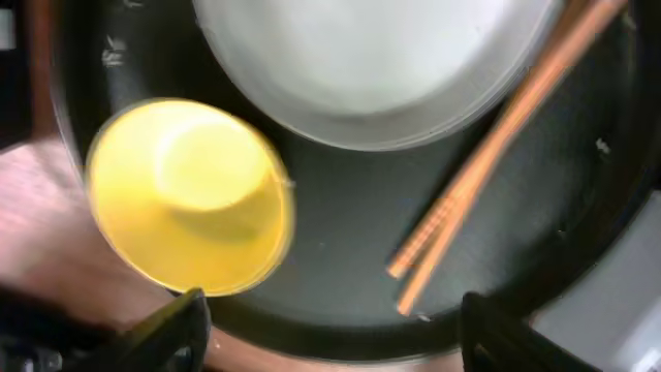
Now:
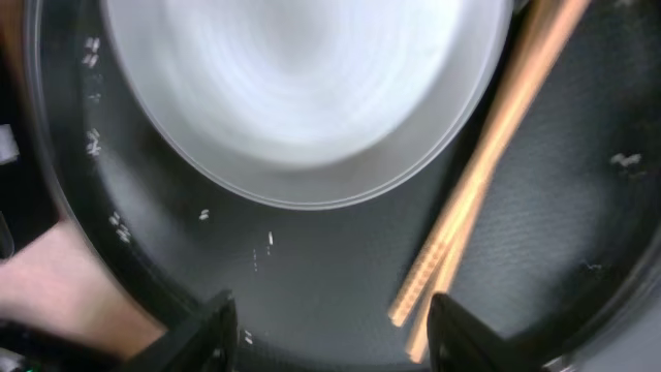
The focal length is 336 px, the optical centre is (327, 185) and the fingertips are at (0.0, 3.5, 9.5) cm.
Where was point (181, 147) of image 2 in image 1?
[239, 79]
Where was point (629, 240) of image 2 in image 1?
[590, 208]
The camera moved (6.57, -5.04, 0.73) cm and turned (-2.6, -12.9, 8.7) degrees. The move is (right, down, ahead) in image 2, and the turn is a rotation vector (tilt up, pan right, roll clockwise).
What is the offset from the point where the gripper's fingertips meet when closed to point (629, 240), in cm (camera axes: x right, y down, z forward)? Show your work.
Match in image 1: (590, 208)
Lens distortion: small
With the camera's turn undone = (590, 208) rotated by (2.6, 12.9, -8.7) degrees = (741, 140)
Shift in x = 741 − 629 = 112 px
Pixels from centre = 741 − 327 = 414 px
Depth = (focal length × move right − pixels from centre × move ahead) ÷ shift = (336 × 6.57 − 414 × 0.73) ÷ 112 = (2207.52 − 302.22) ÷ 112 = 1905.3 ÷ 112 = 17.0 cm
Right of the camera ≈ 15.5 cm
Down from the camera ≈ 2.8 cm
From the fingertips = (right, down, depth) − fingertips = (15.5, 2.8, 17.0) − (0.0, 3.5, 9.5) = (15.5, -0.7, 7.5) cm
Would closing now pinch that exact spot? no
